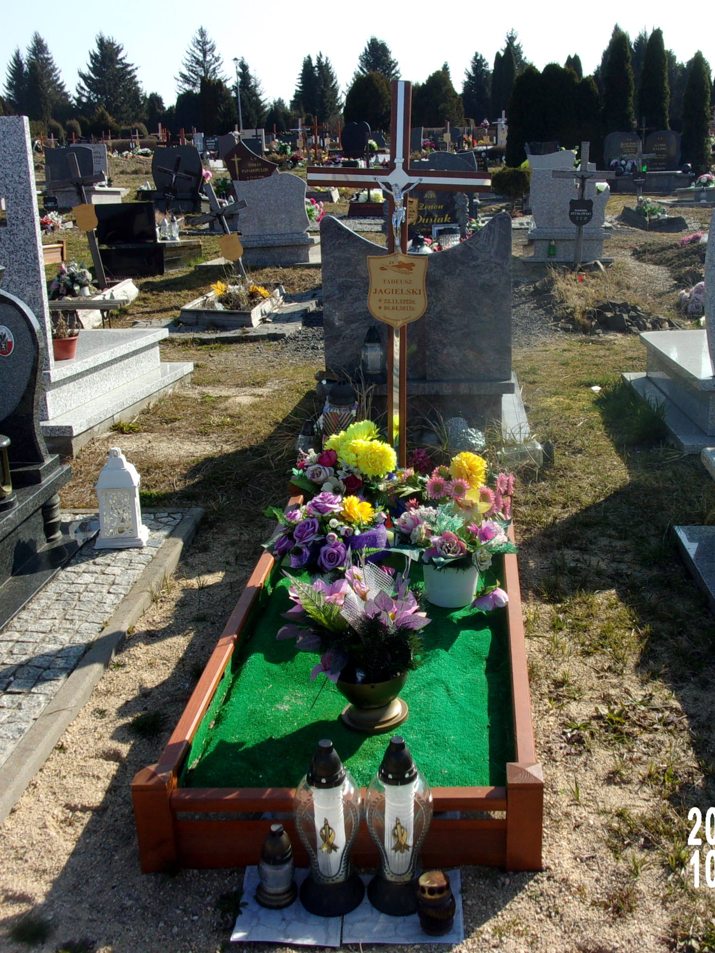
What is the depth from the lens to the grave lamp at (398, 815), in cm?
214.5
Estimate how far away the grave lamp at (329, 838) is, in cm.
214.2
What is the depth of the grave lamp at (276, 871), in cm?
201.5
